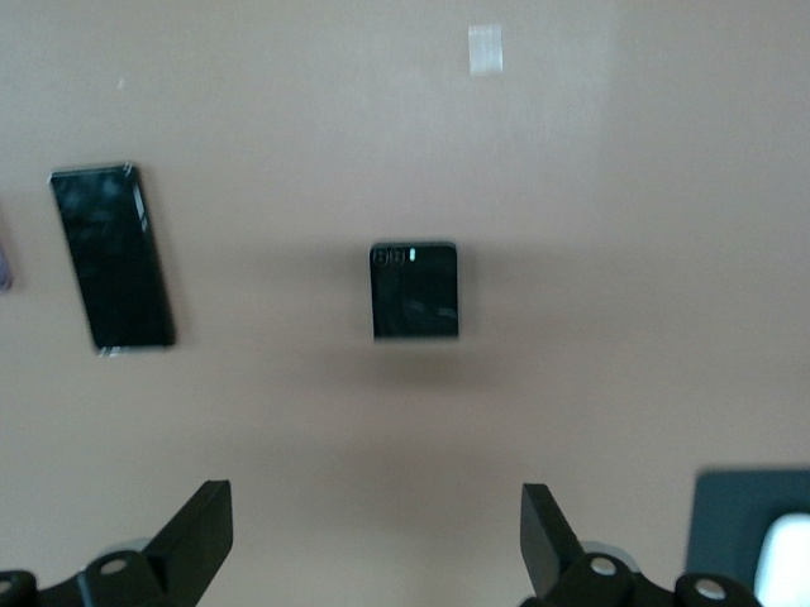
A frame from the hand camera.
<question>do i go right to grab the black flip phone @ (99, 199)? Return a boolean.</question>
<answer>false</answer>
<question>vertical distance from gripper axis to the black flip phone @ (99, 199) (gripper frame)?</question>
<answer>up by 131 millimeters</answer>
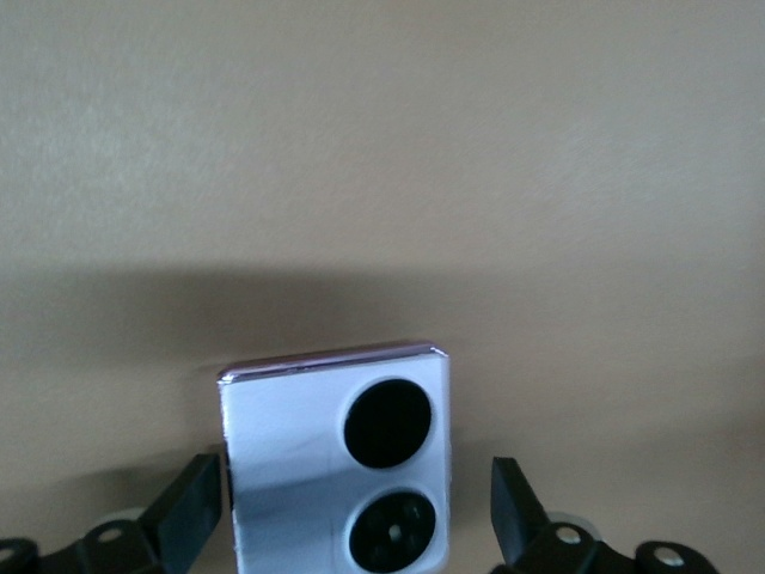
<question>vertical distance from gripper axis to the phone @ (338, 449) (gripper frame)?</question>
<answer>up by 15 millimeters</answer>
